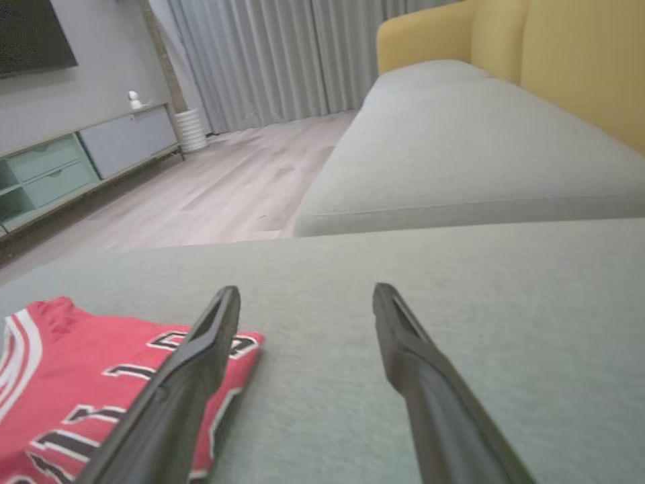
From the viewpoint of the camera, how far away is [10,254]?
172.6cm

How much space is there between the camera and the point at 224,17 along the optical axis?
328.7 centimetres

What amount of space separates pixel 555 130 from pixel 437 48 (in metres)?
2.050

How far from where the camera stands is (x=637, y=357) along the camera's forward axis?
17.9 centimetres

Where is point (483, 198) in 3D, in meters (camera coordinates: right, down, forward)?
(0.227, -0.061, 0.489)

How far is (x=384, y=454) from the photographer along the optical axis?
15.5cm

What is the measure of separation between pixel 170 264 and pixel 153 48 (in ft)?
11.370

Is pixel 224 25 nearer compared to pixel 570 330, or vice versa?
pixel 570 330

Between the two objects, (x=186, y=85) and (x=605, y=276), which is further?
(x=186, y=85)

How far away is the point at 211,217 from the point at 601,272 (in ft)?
5.015

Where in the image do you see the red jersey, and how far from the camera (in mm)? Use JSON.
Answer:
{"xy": [58, 356], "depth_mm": 210}

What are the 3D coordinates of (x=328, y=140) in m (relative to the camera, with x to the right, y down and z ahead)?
(0.038, -0.740, 2.496)

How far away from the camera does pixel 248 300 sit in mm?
286

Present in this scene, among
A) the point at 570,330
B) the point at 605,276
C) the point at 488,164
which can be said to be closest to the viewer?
the point at 570,330

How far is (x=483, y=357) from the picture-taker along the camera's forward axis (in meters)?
0.193

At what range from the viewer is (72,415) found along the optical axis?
0.518 ft

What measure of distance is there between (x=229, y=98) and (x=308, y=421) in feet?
13.120

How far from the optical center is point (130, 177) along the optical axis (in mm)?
2795
